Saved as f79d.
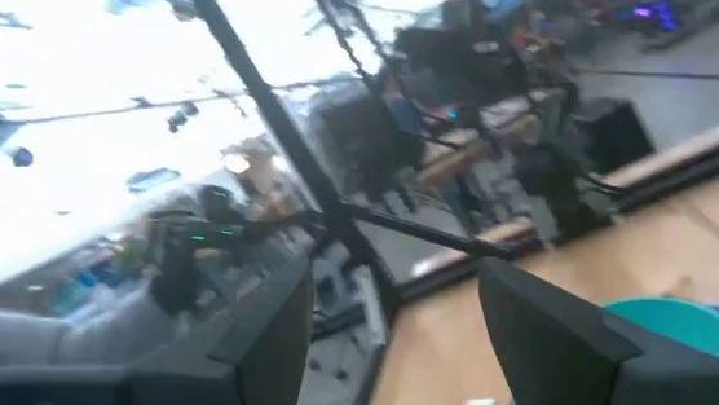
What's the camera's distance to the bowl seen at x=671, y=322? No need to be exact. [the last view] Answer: 0.3 m
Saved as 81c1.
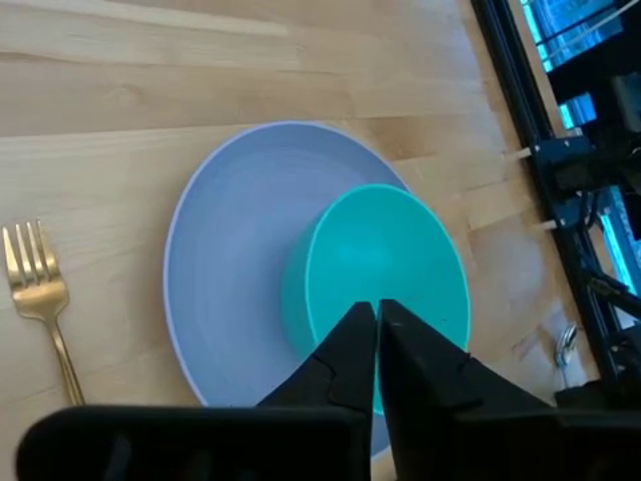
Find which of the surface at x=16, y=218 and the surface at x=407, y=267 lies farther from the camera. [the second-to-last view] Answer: the surface at x=16, y=218
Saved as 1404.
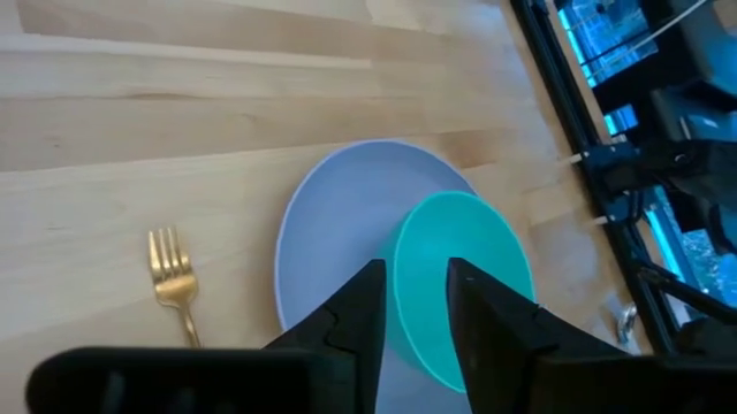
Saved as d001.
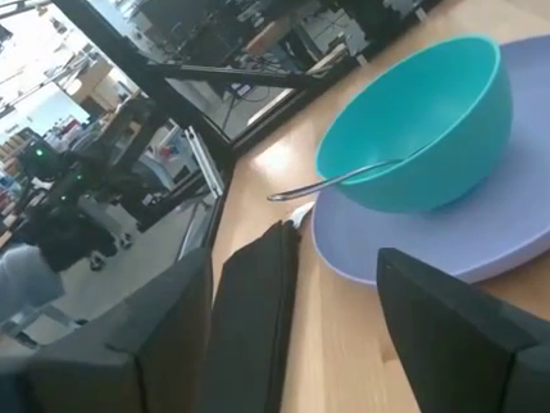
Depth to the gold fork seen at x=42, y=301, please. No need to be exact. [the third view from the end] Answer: 0.2 m
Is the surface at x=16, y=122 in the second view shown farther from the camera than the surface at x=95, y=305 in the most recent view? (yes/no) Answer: no
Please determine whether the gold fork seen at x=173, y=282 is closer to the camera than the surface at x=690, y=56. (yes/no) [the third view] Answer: yes
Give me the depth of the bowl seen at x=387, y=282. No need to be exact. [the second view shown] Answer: 0.4 m
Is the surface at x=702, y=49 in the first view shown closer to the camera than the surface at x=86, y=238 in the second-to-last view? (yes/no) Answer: no
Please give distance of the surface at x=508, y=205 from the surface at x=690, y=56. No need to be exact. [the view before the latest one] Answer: 0.6 m
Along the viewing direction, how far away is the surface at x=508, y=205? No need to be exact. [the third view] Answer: 0.5 m
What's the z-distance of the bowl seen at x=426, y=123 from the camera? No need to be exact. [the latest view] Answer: 0.4 m
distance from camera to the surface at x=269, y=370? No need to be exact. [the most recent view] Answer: 0.3 m
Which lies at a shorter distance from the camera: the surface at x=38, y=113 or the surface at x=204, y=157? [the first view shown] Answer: the surface at x=38, y=113
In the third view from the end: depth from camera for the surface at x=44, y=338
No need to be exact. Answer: 0.2 m
